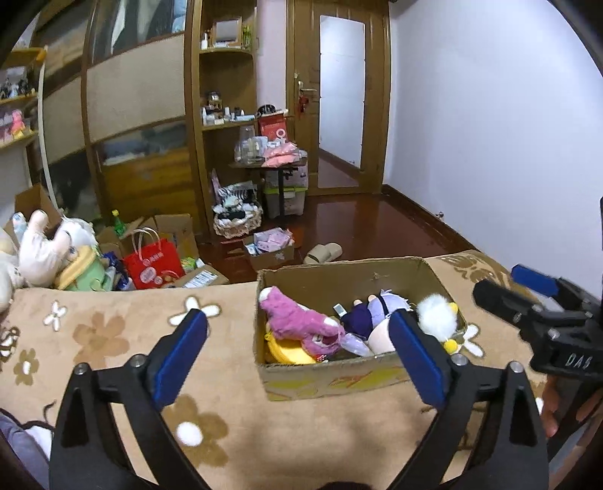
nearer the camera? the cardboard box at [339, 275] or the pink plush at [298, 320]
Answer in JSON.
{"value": "pink plush"}
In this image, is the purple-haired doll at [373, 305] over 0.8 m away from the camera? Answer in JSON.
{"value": false}
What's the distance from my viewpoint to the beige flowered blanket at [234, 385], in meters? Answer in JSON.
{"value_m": 0.262}
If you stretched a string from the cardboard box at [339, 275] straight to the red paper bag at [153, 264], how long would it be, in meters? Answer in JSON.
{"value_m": 0.792}
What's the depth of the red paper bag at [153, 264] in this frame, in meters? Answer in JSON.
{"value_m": 0.794}
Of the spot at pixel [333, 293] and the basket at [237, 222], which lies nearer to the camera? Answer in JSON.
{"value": "spot at pixel [333, 293]"}
